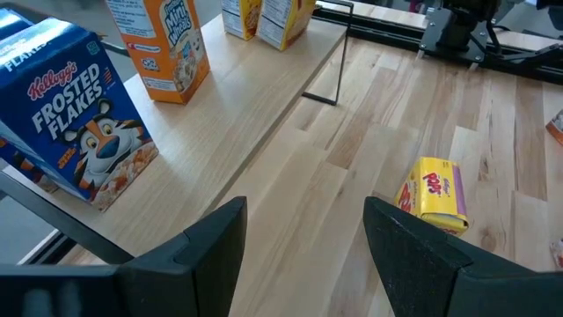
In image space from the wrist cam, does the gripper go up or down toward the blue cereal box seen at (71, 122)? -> Up
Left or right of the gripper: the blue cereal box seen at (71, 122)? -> Left
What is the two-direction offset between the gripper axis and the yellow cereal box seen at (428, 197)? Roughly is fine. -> 123 millimetres to the right / 66 millimetres down
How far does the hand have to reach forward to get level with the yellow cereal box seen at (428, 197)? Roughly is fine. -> Around 138 millimetres
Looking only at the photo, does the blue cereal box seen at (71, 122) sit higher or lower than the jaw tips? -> Higher
